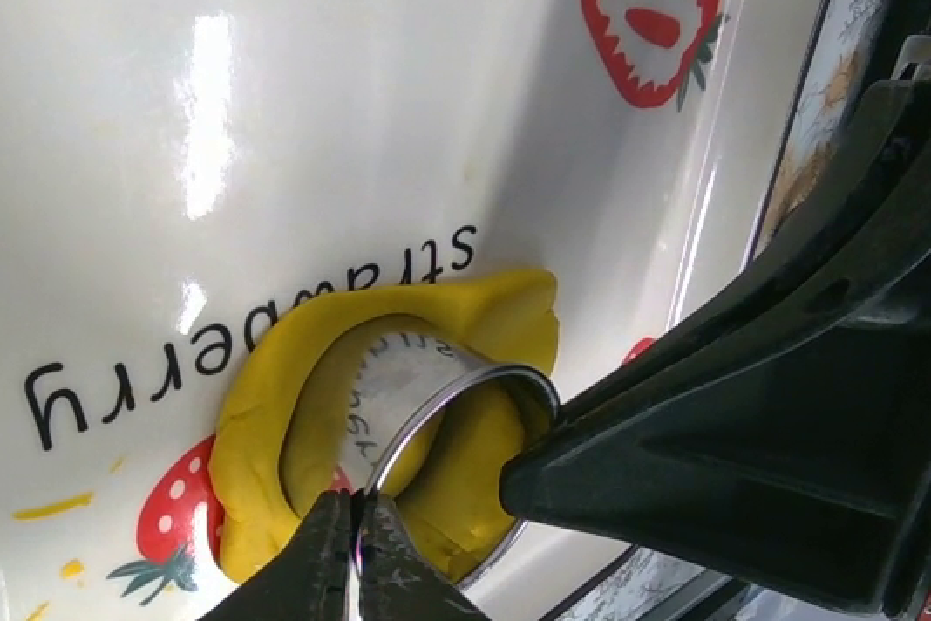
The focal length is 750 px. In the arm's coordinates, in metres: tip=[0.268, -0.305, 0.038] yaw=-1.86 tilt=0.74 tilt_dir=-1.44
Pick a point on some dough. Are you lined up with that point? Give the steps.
Dough: at (264, 466)
Spot straight below the gripper: (300, 465)
Offset right in the image ≈ -0.006 m
Offset up in the image ≈ 0.000 m
Image right, in the arm's axes = (cos(yaw), sin(yaw)) = (cos(-1.86), sin(-1.86)) = (-0.285, -0.958)
Image up, in the arm's axes = (-sin(yaw), cos(yaw)) = (0.958, -0.285)
Move = offset right × image right + offset up × image up = -0.006 × (-0.285, -0.958) + 0.000 × (0.958, -0.285) = (0.002, 0.006) m
Goal = tip + move = (0.268, -0.305) + (0.002, 0.006) = (0.270, -0.299) m
Length of the move = √(0.002² + 0.006²) = 0.006 m
Lined up (within 0.02 m)? 0.006 < 0.02, so yes
